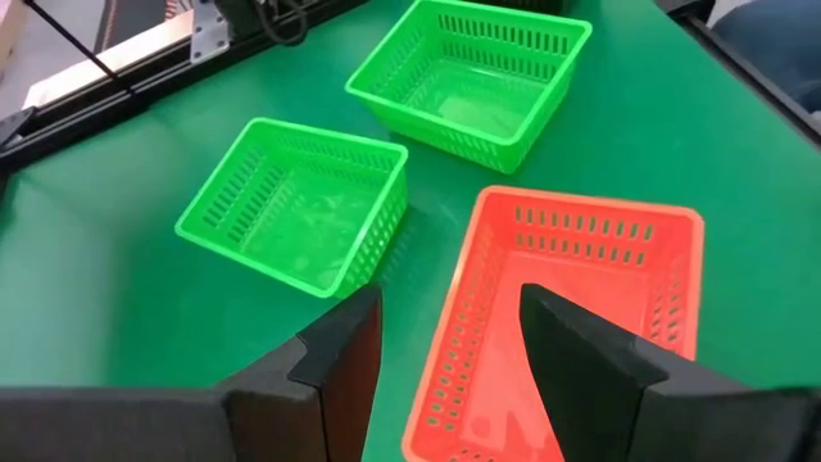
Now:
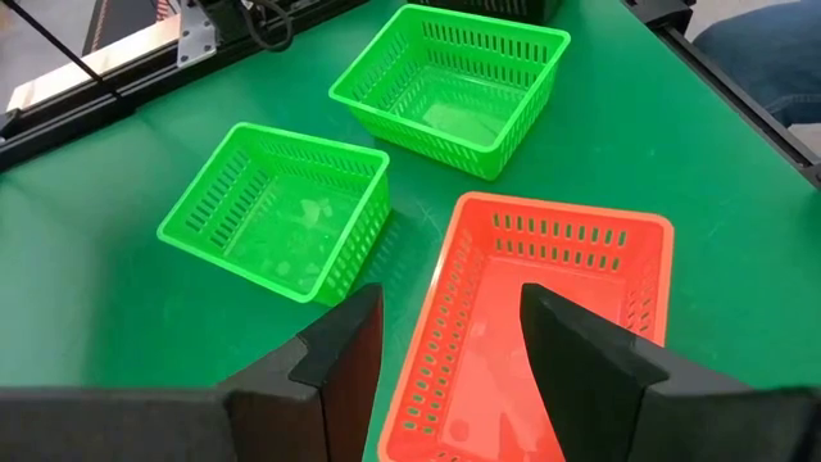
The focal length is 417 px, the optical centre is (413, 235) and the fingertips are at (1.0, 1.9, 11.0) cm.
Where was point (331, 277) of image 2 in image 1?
[350, 273]
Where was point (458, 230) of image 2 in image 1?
[479, 225]
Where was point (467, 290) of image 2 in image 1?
[488, 285]
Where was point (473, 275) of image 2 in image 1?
[494, 270]
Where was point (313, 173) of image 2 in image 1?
[329, 168]
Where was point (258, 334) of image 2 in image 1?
[277, 329]
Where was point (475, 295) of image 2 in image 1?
[495, 291]
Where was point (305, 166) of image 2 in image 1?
[321, 161]
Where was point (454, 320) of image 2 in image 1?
[476, 315]
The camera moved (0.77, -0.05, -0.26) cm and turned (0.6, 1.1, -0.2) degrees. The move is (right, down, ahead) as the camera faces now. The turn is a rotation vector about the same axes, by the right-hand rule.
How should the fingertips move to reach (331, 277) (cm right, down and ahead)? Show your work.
Match in image 1: (350, 273)
Lens distortion: small
With the camera's turn undone = (350, 273) rotated by (-0.6, -1.1, 0.2) degrees = (342, 277)
Parallax in x = 342 − 331 = 11 px
Pixels from centre = 342 − 413 = -71 px
Depth = (focal length × move right − pixels from centre × move ahead) ÷ parallax = (417 × 0.77 − (-71) × (-0.26)) ÷ 11 = (321.09 − 18.46) ÷ 11 = 302.63 ÷ 11 = 27.5 cm
Right of the camera = (x − centre x) × depth ÷ focal length = (331 − 413) × 27.5 ÷ 417 = -5.4 cm
Down from the camera = (y − centre y) × depth ÷ focal length = (277 − 235) × 27.5 ÷ 417 = 2.8 cm
Offset = (right, down, depth) − fingertips = (-5.4, 2.8, 27.5) − (1.0, 1.9, 11.0) = (-6.4, 0.9, 16.5) cm
Between the fingers? no
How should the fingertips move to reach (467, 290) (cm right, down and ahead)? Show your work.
Match in image 1: (488, 285)
Lens distortion: small
With the camera's turn undone = (488, 285) rotated by (-0.6, -1.1, 0.2) degrees = (480, 290)
Parallax in x = 480 − 467 = 13 px
Pixels from centre = 480 − 413 = 67 px
Depth = (focal length × move right − pixels from centre × move ahead) ÷ parallax = (417 × 0.77 − 67 × (-0.26)) ÷ 13 = (321.09 − (-17.42)) ÷ 13 = 338.51 ÷ 13 = 26.0 cm
Right of the camera = (x − centre x) × depth ÷ focal length = (467 − 413) × 26.0 ÷ 417 = 3.4 cm
Down from the camera = (y − centre y) × depth ÷ focal length = (290 − 235) × 26.0 ÷ 417 = 3.4 cm
Offset = (right, down, depth) − fingertips = (3.4, 3.4, 26.0) − (1.0, 1.9, 11.0) = (2.4, 1.5, 15.0) cm
Between the fingers? no
